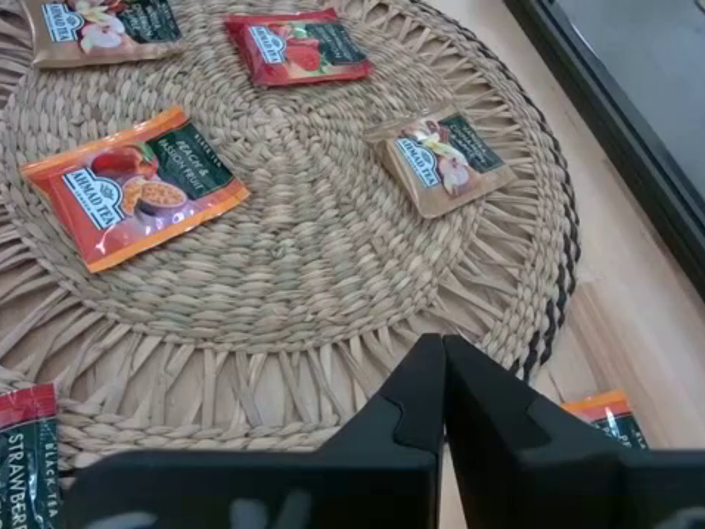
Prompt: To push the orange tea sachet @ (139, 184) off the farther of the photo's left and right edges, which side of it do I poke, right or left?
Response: Left.

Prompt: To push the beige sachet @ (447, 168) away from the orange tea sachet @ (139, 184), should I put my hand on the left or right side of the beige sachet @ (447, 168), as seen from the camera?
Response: Left.

